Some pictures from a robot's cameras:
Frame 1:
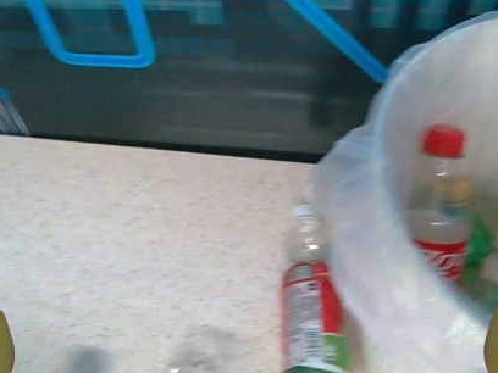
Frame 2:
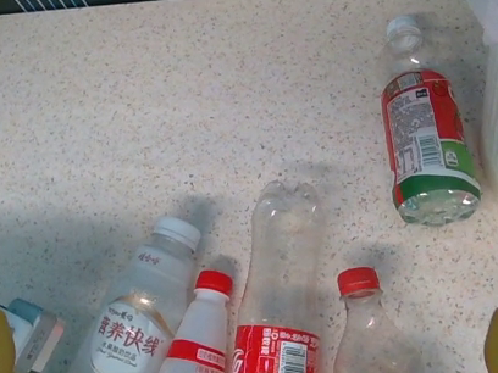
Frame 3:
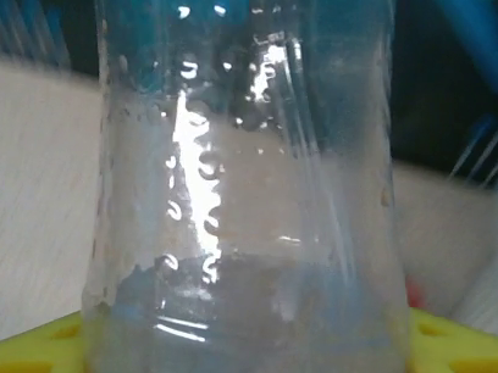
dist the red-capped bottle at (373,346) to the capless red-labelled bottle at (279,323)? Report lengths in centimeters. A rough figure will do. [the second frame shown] 7
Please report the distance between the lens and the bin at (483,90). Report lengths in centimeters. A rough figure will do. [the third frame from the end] 36
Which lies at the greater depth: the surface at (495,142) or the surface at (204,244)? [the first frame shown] surface at (204,244)
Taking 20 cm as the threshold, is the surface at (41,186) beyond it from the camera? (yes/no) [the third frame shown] yes
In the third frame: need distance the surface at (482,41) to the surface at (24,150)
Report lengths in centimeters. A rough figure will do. 50
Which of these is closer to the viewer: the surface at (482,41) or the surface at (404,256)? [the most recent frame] surface at (482,41)
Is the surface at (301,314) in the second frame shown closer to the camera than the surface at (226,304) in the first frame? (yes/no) yes
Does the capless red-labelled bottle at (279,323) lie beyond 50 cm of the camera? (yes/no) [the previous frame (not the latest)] no
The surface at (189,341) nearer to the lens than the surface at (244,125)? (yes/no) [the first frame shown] yes
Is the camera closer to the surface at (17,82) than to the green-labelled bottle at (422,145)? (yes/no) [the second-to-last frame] no
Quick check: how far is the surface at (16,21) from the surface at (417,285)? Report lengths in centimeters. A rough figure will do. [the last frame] 56
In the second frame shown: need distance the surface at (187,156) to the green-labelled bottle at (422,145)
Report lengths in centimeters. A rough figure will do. 24
